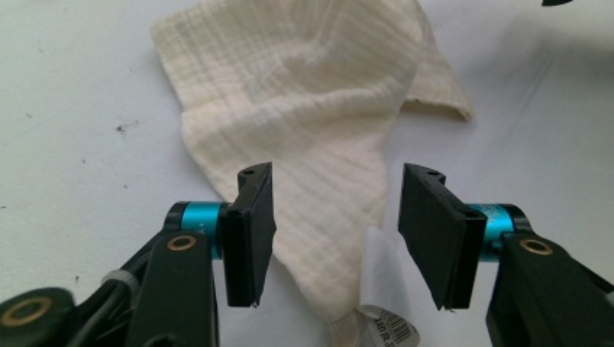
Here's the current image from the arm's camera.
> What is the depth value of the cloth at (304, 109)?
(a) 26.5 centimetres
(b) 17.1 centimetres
(b)
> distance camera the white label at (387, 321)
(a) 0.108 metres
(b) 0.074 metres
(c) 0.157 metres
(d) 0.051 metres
(a)
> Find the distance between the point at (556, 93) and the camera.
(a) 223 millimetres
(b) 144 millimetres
(a)
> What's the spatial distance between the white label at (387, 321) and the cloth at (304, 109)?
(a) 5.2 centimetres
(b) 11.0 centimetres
(b)
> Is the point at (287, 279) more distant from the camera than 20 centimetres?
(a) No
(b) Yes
(a)
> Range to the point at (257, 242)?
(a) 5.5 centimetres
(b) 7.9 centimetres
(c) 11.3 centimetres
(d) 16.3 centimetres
(b)
